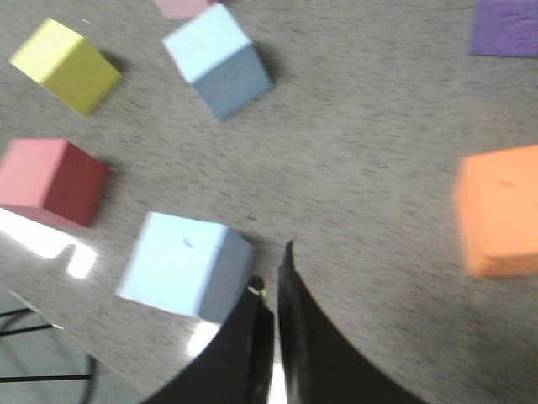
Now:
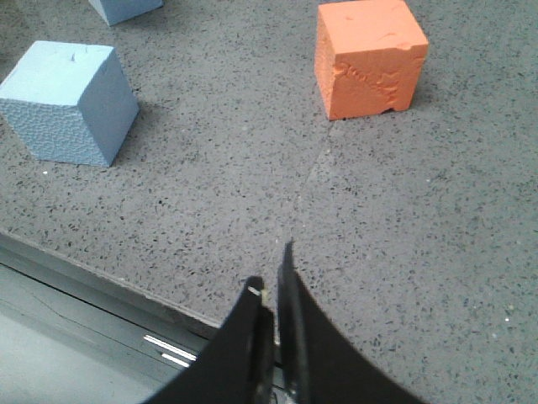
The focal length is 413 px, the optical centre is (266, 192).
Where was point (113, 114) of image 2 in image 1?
[233, 284]
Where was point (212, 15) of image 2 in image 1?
[328, 99]
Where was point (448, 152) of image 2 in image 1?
out of view
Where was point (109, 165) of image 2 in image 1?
hidden
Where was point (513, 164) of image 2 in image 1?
out of view
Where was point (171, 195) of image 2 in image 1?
hidden
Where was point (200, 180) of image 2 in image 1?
hidden
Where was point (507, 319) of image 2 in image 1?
out of view
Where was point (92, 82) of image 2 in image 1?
[210, 282]
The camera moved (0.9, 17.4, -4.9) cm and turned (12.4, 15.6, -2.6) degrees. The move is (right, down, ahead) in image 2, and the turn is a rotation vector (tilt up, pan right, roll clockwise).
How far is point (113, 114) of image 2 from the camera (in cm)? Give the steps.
In image 1: (233, 284)
Lens distortion: small
Corrected for the turn = (233, 284) rotated by (-12.4, -15.6, 2.6) degrees = (99, 390)
Parallax in y = 390 - 114 = 276 px
Pixels from centre = 390 - 192 = 198 px
Depth = (focal length × move down - pixels from centre × move ahead) / parallax = (413 × 17.4 - 198 × (-4.9)) / 276 = (7186.2 - (-970.2)) / 276 = 8156.4 / 276 = 29.6 cm
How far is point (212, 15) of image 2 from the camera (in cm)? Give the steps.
In image 1: (328, 99)
Lens distortion: small
Corrected for the turn = (328, 99) rotated by (-12.4, -15.6, 2.6) degrees = (216, 191)
Parallax in y = 191 - 15 = 176 px
Pixels from centre = 191 - 192 = -1 px
Depth = (focal length × move down - pixels from centre × move ahead) / parallax = (413 × 17.4 - (-1) × (-4.9)) / 176 = (7186.2 - 4.9) / 176 = 7181.3 / 176 = 40.8 cm
